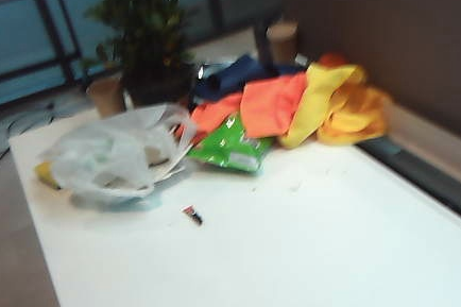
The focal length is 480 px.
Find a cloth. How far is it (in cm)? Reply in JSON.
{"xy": [271, 101], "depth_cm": 94.7}
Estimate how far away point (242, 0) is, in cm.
318.9
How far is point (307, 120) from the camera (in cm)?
92.4
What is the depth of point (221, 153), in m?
0.883
